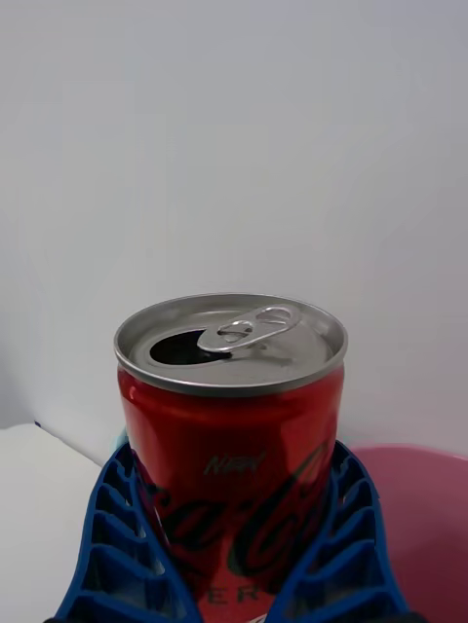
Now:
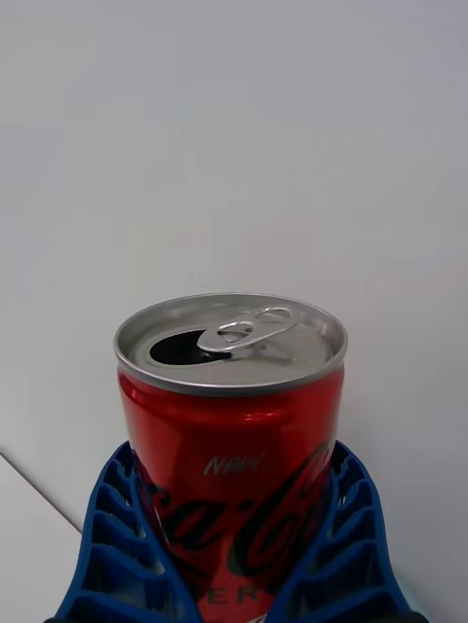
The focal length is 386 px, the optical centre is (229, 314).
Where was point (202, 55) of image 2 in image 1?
[168, 171]
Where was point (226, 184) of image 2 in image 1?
[186, 223]
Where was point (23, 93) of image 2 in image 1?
[89, 199]
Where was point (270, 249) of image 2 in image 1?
[209, 249]
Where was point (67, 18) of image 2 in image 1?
[111, 163]
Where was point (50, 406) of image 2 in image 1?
[108, 389]
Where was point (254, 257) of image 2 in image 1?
[203, 254]
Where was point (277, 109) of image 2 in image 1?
[200, 187]
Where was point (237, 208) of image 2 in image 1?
[192, 233]
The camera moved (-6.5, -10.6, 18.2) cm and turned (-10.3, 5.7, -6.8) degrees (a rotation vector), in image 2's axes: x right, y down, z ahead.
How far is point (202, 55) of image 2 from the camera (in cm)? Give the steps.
Same point in image 1: (168, 171)
Lens distortion: small
Corrected for the turn = (168, 171) rotated by (10.3, -5.7, 6.8) degrees = (144, 72)
Shift in x = 144 - 202 = -58 px
Pixels from centre = 144 - 229 = -85 px
Depth = (focal length × move right - pixels from centre × move ahead) / shift = (386 × (-6.5) - (-85) × 18.2) / (-58) = (-2509 - (-1547)) / (-58) = -962 / (-58) = 16.6 cm
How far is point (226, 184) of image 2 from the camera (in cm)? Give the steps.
Same point in image 1: (186, 223)
Lens distortion: small
Corrected for the turn = (186, 223) rotated by (10.3, -5.7, 6.8) degrees = (159, 136)
Shift in x = 159 - 226 = -67 px
Pixels from centre = 159 - 229 = -70 px
Depth = (focal length × move right - pixels from centre × move ahead) / shift = (386 × (-6.5) - (-70) × 18.2) / (-67) = (-2509 - (-1274)) / (-67) = -1235 / (-67) = 18.4 cm
